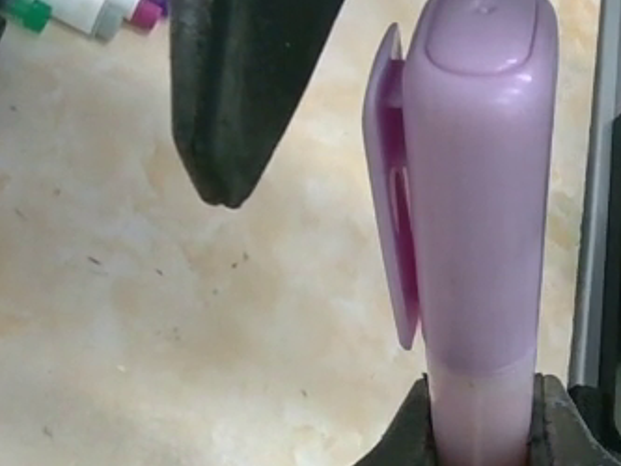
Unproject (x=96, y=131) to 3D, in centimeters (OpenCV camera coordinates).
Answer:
(-6.6, -3.2, 28.2)

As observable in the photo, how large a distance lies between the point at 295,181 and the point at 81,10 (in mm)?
88

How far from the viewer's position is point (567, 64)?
42.8 centimetres

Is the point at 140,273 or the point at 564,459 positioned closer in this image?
the point at 564,459

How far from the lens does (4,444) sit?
22.4 cm

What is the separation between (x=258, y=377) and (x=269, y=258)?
0.144 feet

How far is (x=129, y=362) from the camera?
0.248 metres

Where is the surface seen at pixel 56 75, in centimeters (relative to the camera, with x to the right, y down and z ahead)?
(-7.9, -5.0, 28.6)

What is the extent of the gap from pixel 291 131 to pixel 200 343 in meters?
0.097

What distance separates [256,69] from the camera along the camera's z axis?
0.282 ft

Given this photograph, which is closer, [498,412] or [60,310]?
[498,412]

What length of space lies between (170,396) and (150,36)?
0.439 ft

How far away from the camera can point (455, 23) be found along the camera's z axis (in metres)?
0.074

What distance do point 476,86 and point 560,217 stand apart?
311 millimetres

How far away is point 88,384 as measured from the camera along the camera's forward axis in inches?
9.45

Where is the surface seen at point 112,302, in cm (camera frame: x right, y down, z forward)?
(-5.6, 2.1, 25.5)

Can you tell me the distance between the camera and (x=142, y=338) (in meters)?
0.253

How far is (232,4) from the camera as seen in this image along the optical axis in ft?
0.261

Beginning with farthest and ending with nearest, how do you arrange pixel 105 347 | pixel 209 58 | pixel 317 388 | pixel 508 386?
pixel 317 388, pixel 105 347, pixel 508 386, pixel 209 58

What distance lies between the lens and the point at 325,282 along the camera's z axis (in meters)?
0.290

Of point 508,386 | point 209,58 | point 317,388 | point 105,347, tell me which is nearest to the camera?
point 209,58

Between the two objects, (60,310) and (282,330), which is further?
(282,330)
